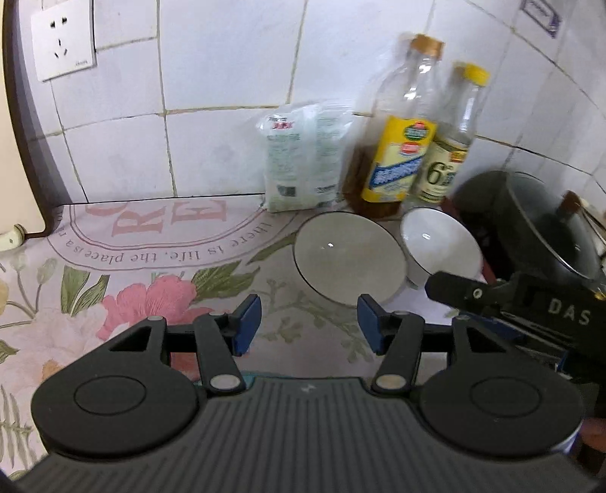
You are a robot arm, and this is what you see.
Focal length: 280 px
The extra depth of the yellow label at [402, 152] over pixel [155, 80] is 76 mm.
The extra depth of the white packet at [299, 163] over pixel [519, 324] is 224 mm.
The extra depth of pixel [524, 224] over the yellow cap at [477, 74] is 53 mm.
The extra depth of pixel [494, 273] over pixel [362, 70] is 98 mm.
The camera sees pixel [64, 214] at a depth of 305 mm.
